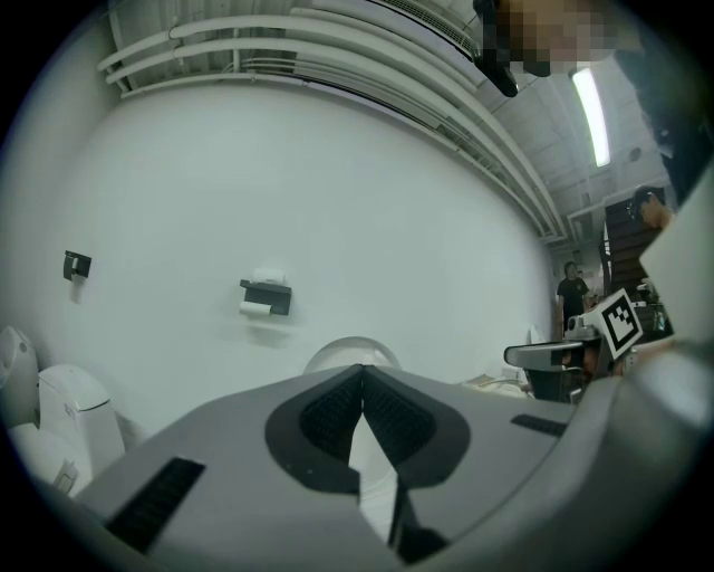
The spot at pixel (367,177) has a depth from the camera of 81.6 cm.
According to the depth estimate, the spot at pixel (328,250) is 68.1 cm from the camera.
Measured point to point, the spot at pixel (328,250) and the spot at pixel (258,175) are 47.6 cm apart.
